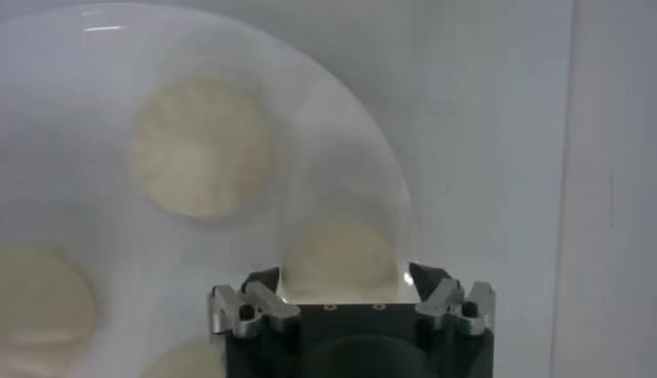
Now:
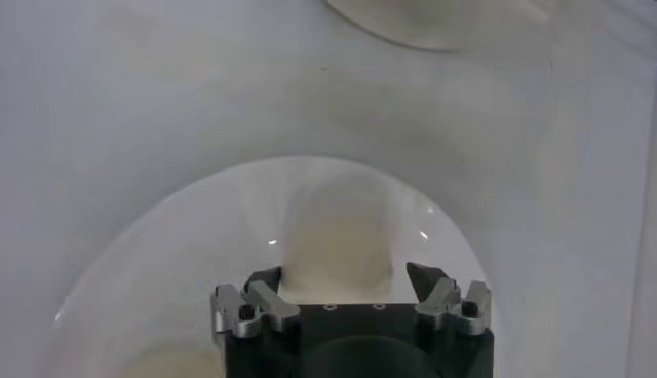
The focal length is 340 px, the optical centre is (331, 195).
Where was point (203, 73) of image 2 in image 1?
out of view
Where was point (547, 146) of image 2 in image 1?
[459, 18]
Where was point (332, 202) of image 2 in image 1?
[193, 65]
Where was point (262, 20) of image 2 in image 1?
out of view
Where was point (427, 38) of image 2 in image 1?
out of view
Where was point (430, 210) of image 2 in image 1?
[316, 72]
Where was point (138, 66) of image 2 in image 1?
out of view
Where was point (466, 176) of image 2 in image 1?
[367, 48]
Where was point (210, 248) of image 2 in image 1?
[38, 121]
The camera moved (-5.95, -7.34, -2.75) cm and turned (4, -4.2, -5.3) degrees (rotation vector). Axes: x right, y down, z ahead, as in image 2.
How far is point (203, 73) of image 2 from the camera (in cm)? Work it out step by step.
Match in image 1: out of view, so can't triangulate
Depth by eye ≈ 22.9 cm
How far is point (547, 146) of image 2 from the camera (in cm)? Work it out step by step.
Match in image 1: (459, 18)
Lens distortion: small
With the camera's turn undone = (459, 18) rotated by (-4, 4.2, 5.3) degrees = (499, 56)
Shift in y = 56 − 146 = -90 px
Pixels from centre = 56 − 195 = -139 px
Depth = (focal length × move down − pixels from centre × move ahead) ÷ shift = (340 × (-7.34) − (-139) × (-2.75)) ÷ (-90) = (-2495.6 − 382.25) ÷ (-90) = -2877.85 ÷ (-90) = 32.0 cm
